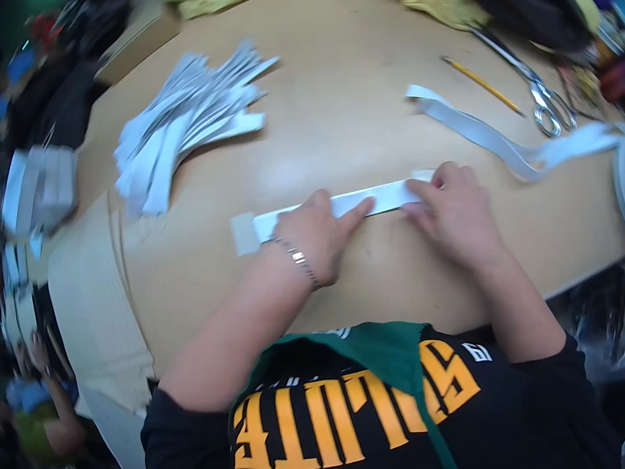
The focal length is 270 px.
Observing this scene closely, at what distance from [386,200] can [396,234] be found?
1.78 inches

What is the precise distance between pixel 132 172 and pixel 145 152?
0.044m

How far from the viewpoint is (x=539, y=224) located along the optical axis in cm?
27.3

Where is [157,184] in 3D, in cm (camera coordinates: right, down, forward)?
(-23.8, -7.7, 35.7)

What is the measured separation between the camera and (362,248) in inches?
12.87

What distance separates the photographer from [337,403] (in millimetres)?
178

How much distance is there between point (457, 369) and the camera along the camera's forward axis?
167 millimetres

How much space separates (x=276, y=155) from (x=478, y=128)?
267 mm

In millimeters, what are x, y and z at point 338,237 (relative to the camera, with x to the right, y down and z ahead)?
(25, 2, 258)

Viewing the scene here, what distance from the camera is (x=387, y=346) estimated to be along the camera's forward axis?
0.751ft

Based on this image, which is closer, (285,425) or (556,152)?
(285,425)

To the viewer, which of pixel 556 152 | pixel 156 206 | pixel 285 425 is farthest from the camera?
pixel 156 206

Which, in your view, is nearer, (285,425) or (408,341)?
(285,425)

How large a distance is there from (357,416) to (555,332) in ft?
0.751

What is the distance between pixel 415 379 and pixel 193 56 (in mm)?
539

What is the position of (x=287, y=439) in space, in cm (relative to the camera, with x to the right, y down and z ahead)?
(-2.2, 14.9, 15.4)

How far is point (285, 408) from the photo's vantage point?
0.179 metres

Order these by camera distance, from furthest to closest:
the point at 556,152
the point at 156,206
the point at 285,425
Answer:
the point at 156,206 → the point at 556,152 → the point at 285,425

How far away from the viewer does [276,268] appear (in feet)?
0.699

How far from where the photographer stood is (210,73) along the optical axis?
1.138 ft

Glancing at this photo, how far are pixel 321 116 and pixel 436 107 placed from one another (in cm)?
15.2

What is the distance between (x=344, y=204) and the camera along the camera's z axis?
0.299 metres

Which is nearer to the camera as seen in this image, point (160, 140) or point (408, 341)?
point (408, 341)
